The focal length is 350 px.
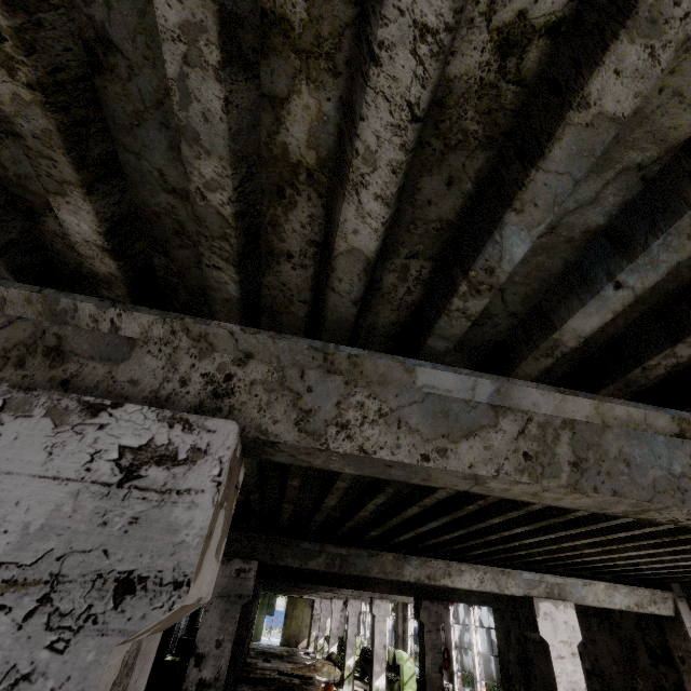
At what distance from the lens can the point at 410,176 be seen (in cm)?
123

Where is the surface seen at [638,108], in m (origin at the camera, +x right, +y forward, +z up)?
(0.86, 1.01, 0.69)

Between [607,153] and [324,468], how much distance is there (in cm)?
160

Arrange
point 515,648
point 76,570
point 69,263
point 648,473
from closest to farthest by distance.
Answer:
point 76,570, point 648,473, point 69,263, point 515,648

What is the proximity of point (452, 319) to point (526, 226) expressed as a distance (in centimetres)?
50

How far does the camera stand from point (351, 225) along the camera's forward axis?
122cm

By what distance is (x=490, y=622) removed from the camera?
2802cm

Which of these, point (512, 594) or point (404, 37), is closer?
point (404, 37)

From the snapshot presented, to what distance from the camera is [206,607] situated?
18.2 feet

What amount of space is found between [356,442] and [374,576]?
20.5ft

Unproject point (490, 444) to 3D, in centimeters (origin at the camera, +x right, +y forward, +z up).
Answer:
(64, 152, -44)

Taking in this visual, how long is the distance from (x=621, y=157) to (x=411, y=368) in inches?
39.8

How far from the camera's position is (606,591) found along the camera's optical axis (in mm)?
6859

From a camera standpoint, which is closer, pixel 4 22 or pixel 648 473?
pixel 4 22

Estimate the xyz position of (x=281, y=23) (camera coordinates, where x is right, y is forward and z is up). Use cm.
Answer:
(-17, 94, 87)

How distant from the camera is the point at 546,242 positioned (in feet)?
4.54

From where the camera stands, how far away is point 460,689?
558 inches

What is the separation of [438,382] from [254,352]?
0.82m

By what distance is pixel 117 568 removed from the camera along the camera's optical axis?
38.2 inches

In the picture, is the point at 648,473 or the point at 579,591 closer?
the point at 648,473

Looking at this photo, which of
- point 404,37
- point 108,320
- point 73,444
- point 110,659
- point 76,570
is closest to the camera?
point 404,37

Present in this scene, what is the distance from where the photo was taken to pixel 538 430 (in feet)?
5.16

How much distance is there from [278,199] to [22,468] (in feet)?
4.05
